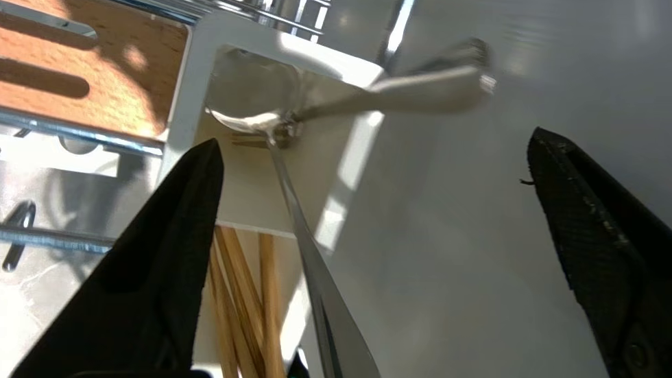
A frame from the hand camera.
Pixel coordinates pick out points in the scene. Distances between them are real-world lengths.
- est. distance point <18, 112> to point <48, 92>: 15 mm.
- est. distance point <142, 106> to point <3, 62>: 57 mm.
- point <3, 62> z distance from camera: 192 mm.
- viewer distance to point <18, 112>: 200 mm.
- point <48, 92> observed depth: 201 mm.
